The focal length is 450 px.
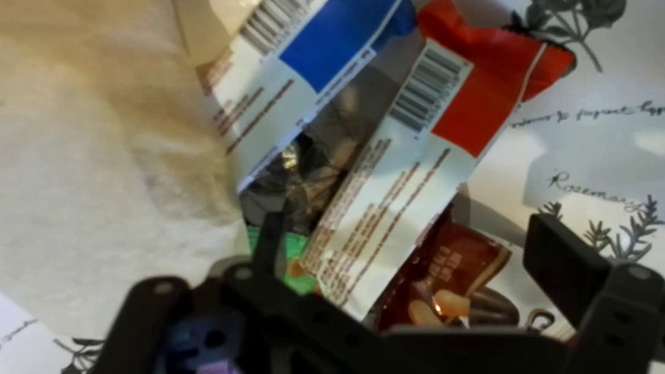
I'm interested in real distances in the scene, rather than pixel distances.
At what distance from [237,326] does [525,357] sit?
67 mm

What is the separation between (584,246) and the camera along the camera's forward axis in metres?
0.13

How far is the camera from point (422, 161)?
6.04 inches

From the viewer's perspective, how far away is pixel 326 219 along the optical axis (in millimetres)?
169

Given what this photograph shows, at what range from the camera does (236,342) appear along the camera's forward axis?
0.382ft

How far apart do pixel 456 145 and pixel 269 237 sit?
6.8cm

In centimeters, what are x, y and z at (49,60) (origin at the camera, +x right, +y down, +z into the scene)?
(-8.2, -3.7, 12.7)

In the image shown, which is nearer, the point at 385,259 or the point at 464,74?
the point at 464,74

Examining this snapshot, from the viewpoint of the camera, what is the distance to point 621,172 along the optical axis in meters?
0.15

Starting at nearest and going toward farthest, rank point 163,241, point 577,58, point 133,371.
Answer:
point 133,371
point 577,58
point 163,241

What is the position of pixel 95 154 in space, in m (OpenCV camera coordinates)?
(-0.077, -0.010, 0.144)

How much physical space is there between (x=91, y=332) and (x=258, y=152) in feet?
0.40

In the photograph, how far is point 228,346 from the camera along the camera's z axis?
116 mm

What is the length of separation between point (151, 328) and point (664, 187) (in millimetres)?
157

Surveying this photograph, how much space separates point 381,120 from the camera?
15.8 centimetres

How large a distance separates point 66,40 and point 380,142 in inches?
3.97

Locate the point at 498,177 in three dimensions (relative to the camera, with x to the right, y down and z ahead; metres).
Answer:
(0.064, -0.004, 0.174)

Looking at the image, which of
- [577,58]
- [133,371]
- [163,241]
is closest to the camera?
[133,371]

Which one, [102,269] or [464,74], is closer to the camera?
[464,74]

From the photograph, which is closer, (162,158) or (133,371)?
(133,371)

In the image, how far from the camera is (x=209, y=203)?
0.512 feet

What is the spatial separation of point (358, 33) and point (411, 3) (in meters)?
0.02

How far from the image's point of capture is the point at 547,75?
138mm
